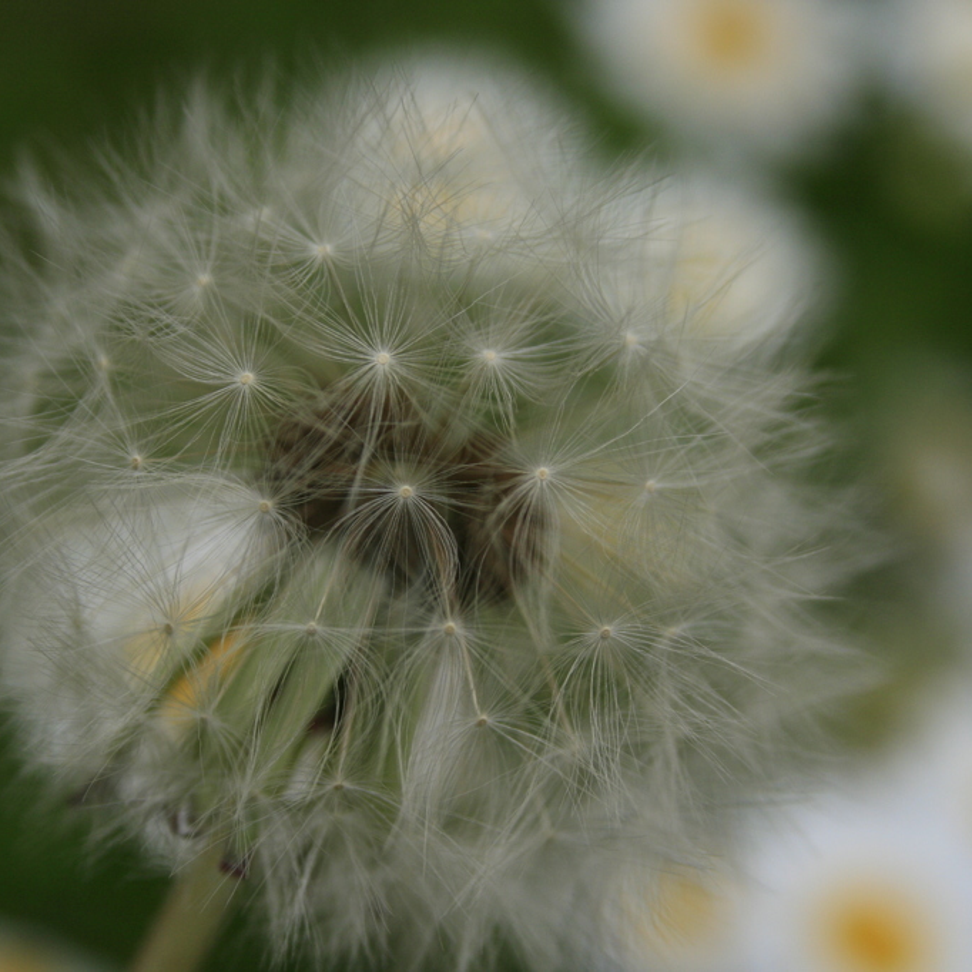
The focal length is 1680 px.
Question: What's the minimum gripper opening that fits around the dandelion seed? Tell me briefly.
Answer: Around 4cm, I'd say.

